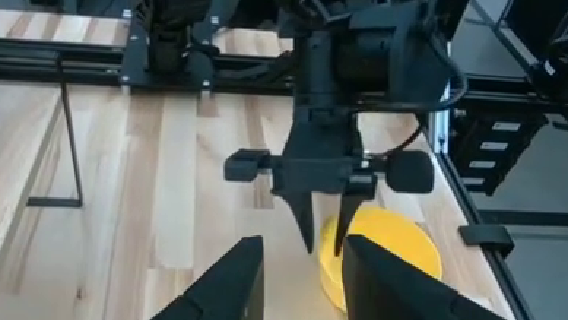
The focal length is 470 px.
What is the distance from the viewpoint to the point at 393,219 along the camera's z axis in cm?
48.8

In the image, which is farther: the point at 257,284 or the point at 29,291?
the point at 29,291

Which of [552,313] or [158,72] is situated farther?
[552,313]

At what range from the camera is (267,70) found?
0.678m

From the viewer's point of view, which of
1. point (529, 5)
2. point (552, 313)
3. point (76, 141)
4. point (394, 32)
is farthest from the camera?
point (529, 5)

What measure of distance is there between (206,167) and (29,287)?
228mm

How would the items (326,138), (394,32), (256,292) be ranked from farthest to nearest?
(326,138) > (394,32) > (256,292)

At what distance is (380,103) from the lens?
37.6 centimetres

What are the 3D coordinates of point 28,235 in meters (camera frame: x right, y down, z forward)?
(-0.249, 0.074, 0.446)

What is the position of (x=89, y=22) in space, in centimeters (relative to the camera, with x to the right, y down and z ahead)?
(-31.3, -22.1, 75.4)

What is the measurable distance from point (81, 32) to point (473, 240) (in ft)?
2.071

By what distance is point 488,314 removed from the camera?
0.069m

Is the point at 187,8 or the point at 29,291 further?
the point at 187,8

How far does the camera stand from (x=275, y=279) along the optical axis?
46.0cm

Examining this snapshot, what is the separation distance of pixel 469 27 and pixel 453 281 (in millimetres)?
2901

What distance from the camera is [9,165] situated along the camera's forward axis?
1.045 feet

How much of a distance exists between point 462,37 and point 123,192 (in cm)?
283.1

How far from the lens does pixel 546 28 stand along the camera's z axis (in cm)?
270.5

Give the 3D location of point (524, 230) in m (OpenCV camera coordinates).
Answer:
(0.907, 0.265, 1.804)

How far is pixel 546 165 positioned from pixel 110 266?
2.154 m

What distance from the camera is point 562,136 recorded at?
2.331 metres

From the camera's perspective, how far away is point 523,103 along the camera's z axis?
74.9 cm

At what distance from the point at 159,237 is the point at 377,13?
29.4 cm
